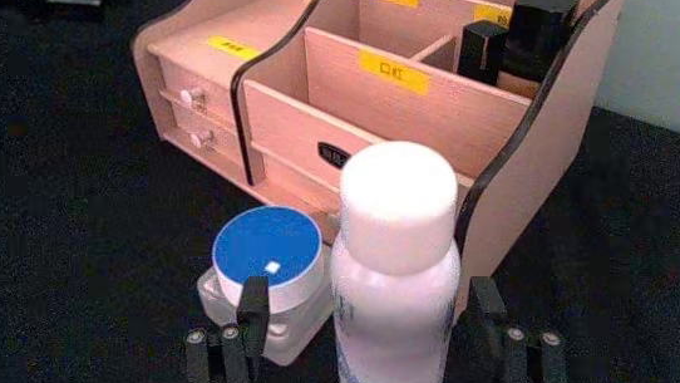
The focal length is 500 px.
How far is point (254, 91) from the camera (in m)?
0.30
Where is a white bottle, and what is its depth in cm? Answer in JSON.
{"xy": [394, 251], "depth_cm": 14.2}
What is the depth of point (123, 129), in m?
0.42
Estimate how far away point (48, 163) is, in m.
0.39
